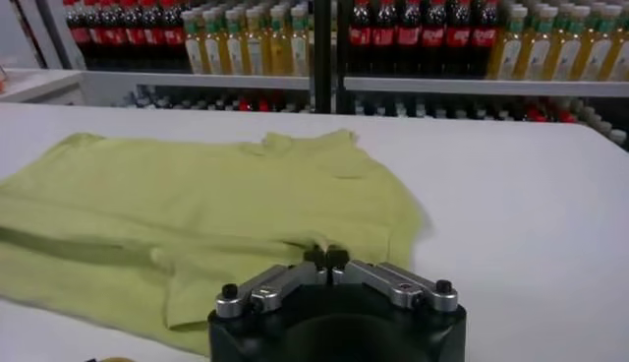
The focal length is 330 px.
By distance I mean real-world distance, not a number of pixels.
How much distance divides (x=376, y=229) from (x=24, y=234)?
34.8 cm

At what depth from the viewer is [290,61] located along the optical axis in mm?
1056

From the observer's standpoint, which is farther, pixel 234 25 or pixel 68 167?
pixel 234 25

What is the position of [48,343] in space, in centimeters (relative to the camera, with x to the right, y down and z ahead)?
(-19.7, 11.6, 23.6)

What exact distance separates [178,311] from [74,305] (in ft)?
0.293

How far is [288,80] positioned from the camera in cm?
105.6

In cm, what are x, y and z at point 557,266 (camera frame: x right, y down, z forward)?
(21.4, 7.2, 28.8)

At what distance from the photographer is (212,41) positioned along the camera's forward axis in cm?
105.9

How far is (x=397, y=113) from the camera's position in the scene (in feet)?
3.676

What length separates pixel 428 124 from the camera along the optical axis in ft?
1.792

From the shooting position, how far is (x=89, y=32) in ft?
3.661

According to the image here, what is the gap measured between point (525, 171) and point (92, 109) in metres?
0.758

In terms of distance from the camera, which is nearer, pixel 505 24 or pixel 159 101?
pixel 505 24

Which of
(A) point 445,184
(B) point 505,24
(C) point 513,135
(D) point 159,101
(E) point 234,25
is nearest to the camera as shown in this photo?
(A) point 445,184

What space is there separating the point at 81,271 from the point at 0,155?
34.5cm

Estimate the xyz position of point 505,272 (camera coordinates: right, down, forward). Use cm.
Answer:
(16.4, 7.7, 28.3)

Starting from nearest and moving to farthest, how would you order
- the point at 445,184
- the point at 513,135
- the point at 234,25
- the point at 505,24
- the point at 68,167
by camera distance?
1. the point at 445,184
2. the point at 68,167
3. the point at 513,135
4. the point at 505,24
5. the point at 234,25

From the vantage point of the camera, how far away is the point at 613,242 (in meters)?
0.311

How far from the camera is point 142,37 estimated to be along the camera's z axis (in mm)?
1093

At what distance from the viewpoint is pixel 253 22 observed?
101.7cm

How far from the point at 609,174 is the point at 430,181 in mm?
230

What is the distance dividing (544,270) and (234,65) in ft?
3.440

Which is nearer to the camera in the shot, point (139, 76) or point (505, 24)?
point (505, 24)
